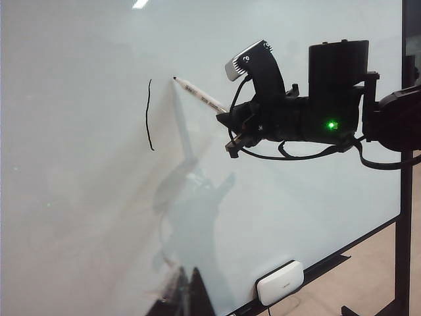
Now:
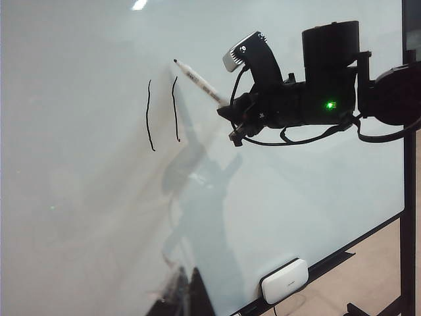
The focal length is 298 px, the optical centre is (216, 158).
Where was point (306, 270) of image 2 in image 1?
[302, 273]
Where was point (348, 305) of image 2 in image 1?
[343, 307]
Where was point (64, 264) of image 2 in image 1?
[59, 262]
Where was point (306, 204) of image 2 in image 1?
[302, 207]
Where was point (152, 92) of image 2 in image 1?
[153, 92]
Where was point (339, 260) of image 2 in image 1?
[335, 263]
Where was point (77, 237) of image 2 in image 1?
[74, 236]
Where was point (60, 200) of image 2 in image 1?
[57, 198]
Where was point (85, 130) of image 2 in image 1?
[84, 129]
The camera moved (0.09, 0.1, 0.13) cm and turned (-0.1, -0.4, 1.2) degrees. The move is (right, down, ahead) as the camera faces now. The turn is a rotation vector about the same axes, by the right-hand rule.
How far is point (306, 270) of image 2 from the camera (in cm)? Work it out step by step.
Same point in image 1: (302, 273)
Lens distortion: small
With the camera's turn undone = (302, 273) rotated by (0.1, 0.4, -1.2) degrees = (307, 271)
Shift in x = 307 - 306 = 1 px, too small to triangulate
Depth ~ 72.0 cm
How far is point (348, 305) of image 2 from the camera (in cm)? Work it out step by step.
Same point in image 1: (343, 307)
Lens distortion: small
With the camera's turn undone = (343, 307) rotated by (0.1, 0.4, -1.2) degrees = (348, 304)
Shift in y = 304 - 305 = -1 px, too small to triangulate
Depth ~ 132.9 cm
